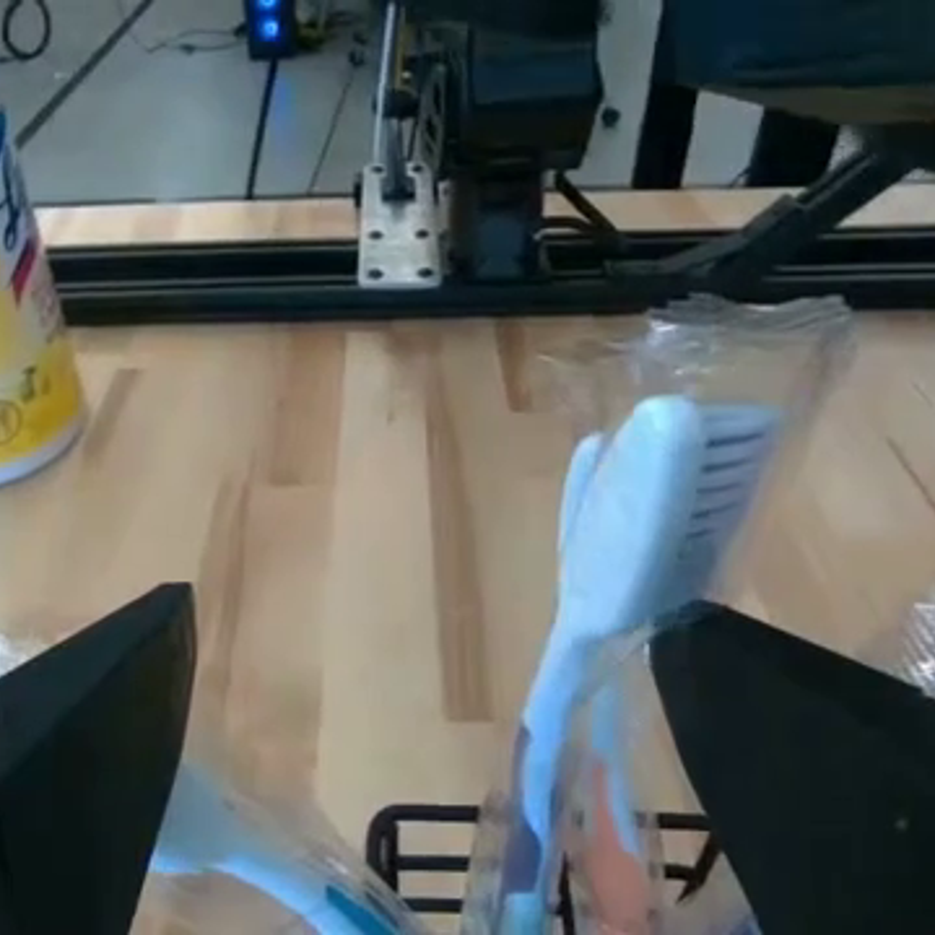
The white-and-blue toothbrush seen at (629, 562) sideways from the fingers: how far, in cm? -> 2.2 right
